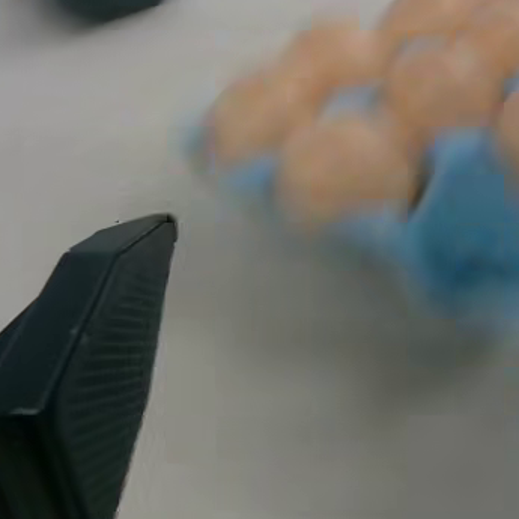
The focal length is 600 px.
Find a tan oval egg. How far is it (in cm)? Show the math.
Position in the image: (346, 164)
Opposite edges: (277, 178), (409, 158)
Span in pixels = √((409 - 277)² + (178 - 158)²) = 134 px
True span ≈ 3.9 cm
Depth = focal length · true span / span in pixels = 600 · 3.9 / 134 = 17.5 cm
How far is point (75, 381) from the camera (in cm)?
6.2
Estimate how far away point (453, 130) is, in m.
0.179
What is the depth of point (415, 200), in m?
0.172
